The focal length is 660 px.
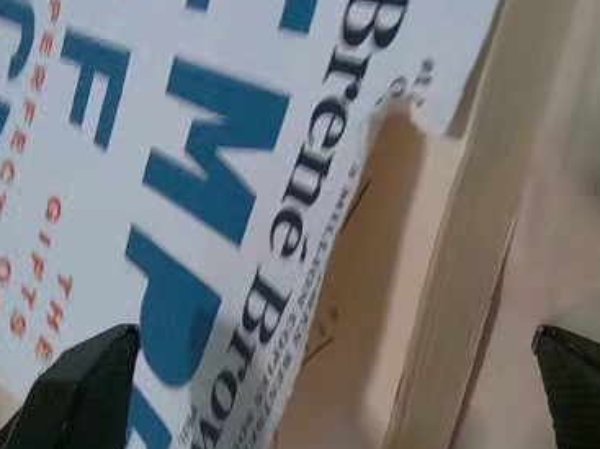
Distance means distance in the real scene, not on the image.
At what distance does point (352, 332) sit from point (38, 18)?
0.129 metres

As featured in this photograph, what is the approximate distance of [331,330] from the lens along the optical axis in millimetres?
110

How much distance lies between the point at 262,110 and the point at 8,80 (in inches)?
4.06

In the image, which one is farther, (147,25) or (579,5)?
(147,25)

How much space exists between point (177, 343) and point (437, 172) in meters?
0.062

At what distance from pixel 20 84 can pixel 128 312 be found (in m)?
0.081

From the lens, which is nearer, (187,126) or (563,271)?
(563,271)

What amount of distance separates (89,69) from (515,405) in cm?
12.2

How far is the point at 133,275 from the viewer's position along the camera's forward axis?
14.0cm

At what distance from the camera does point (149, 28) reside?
144 mm

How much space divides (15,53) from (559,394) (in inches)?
6.48

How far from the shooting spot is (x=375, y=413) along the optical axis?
0.104m

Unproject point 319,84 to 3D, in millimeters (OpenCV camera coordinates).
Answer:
(3, -22, 107)

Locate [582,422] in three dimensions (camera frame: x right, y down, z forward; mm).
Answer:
(38, 27, 89)

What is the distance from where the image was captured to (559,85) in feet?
0.316

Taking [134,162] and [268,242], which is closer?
[268,242]

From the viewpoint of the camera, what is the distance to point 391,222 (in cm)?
10.1

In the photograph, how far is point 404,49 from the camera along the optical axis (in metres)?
0.096

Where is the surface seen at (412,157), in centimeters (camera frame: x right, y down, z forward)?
(1.6, -1.0, 9.7)

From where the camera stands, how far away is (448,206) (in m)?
0.094

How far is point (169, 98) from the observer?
0.137 m
